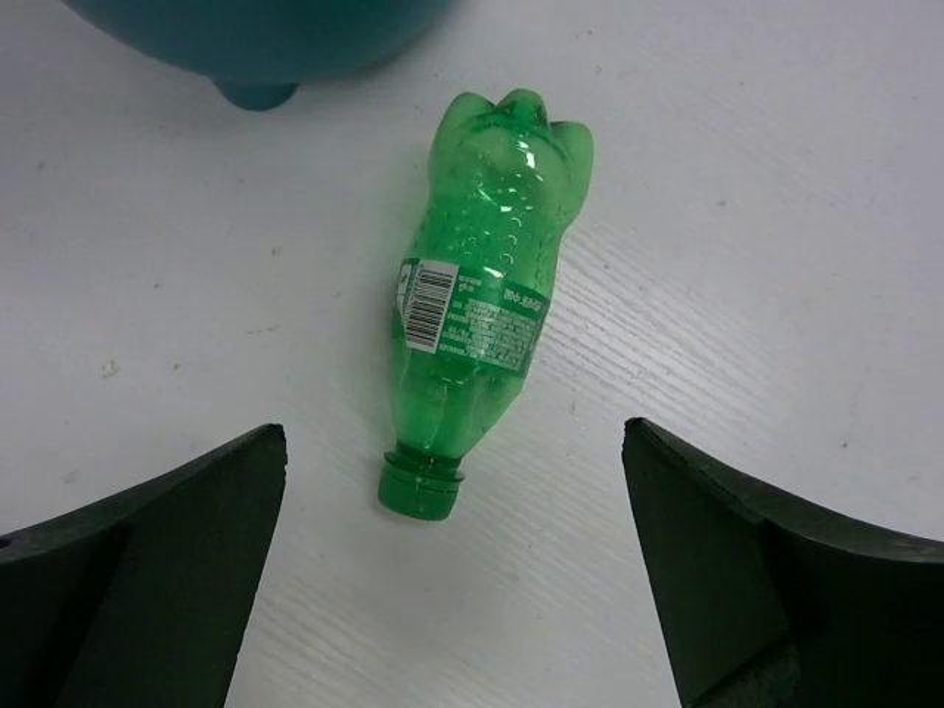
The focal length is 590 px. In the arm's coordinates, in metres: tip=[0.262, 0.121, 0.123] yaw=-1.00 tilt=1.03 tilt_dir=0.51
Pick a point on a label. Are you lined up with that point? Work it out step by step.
Label: at (463, 313)
Spot straight below the gripper: (445, 438)
Error right in the picture ≈ 0.006 m
Error up in the picture ≈ 0.040 m
Picture right, in the arm's axes = (cos(yaw), sin(yaw)) = (cos(-1.00), sin(-1.00)) = (0.540, -0.841)
Picture up, in the arm's axes = (-sin(yaw), cos(yaw)) = (0.841, 0.540)
Move = error right × picture right + error up × picture up = 0.006 × (0.540, -0.841) + 0.040 × (0.841, 0.540) = (0.037, 0.017) m
Target = tip + move = (0.262, 0.121) + (0.037, 0.017) = (0.299, 0.138) m
Distance to move = √(0.037² + 0.017²) = 0.041 m
Lined up (within 0.02 m)? 0.041 ≥ 0.02, so no
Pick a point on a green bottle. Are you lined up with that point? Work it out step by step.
Green bottle: at (509, 170)
Spot straight below the gripper: (445, 438)
Error right in the picture ≈ 0.022 m
Error up in the picture ≈ 0.089 m
Picture right, in the arm's axes = (cos(yaw), sin(yaw)) = (cos(-1.00), sin(-1.00)) = (0.540, -0.841)
Picture up, in the arm's axes = (-sin(yaw), cos(yaw)) = (0.841, 0.540)
Move = error right × picture right + error up × picture up = 0.022 × (0.540, -0.841) + 0.089 × (0.841, 0.540) = (0.087, 0.030) m
Target = tip + move = (0.262, 0.121) + (0.087, 0.030) = (0.349, 0.151) m
Distance to move = √(0.087² + 0.030²) = 0.092 m
Lined up (within 0.02 m)? 0.092 ≥ 0.02, so no
